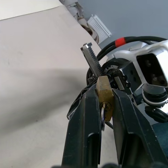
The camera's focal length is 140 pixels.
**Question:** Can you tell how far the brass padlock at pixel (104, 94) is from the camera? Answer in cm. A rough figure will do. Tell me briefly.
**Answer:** The brass padlock at pixel (104, 94) appears at a camera distance of 9 centimetres.

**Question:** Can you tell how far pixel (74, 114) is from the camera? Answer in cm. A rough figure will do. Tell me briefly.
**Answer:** Pixel (74, 114) appears at a camera distance of 7 centimetres.

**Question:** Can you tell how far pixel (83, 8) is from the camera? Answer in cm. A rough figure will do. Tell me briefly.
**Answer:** Pixel (83, 8) appears at a camera distance of 107 centimetres.

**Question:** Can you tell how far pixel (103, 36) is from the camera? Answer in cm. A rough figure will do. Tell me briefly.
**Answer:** Pixel (103, 36) appears at a camera distance of 114 centimetres.

